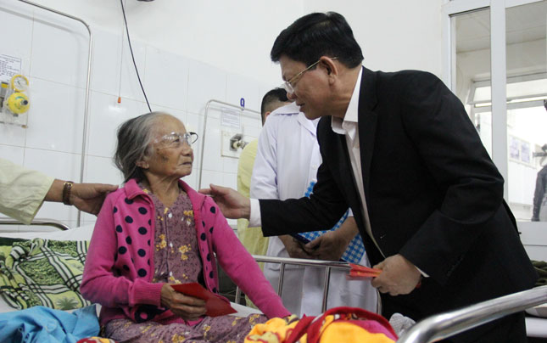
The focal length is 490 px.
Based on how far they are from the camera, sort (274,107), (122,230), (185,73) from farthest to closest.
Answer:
(185,73) → (274,107) → (122,230)

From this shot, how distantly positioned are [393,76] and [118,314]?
1205mm

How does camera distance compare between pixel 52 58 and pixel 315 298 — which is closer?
pixel 315 298

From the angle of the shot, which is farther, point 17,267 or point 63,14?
point 63,14

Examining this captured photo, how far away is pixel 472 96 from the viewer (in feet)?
14.2

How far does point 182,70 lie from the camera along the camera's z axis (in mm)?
3900

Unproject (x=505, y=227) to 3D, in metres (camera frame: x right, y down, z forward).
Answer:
(0.75, 0.18, 1.58)

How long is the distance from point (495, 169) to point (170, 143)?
44.7 inches

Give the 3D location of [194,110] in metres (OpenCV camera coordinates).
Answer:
(-0.64, -0.49, 3.96)

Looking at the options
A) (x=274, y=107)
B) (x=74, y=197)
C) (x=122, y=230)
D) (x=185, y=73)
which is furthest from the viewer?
(x=185, y=73)

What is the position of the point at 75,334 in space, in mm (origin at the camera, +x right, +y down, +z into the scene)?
(-585, 478, 1433)

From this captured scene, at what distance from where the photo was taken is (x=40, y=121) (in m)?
3.04

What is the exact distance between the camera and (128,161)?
6.17ft

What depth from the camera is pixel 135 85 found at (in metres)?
3.59

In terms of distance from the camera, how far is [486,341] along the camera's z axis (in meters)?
1.52

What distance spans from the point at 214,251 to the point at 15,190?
2.87ft

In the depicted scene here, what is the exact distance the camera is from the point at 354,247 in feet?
7.58

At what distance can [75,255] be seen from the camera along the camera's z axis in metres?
2.17

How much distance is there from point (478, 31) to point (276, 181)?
9.63ft

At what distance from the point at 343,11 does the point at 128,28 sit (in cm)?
235

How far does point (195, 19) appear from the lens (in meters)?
4.06

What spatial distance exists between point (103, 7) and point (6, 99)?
3.27 ft

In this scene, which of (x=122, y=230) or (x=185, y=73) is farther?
(x=185, y=73)
